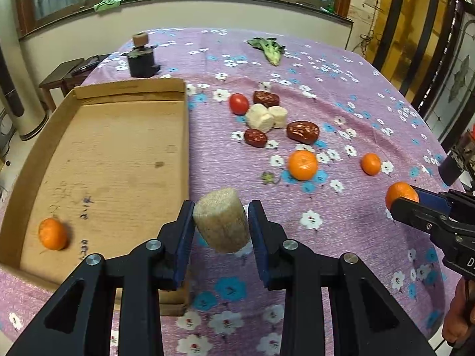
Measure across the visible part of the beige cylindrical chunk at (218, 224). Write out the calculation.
Real size ≈ 2.8 cm
Endpoints: (200, 233), (245, 212)
Size in the image = √((245 − 200)² + (233 − 212)²) = 50 px
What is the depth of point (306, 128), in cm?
26.2
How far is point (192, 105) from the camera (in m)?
0.321
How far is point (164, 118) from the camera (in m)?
0.289
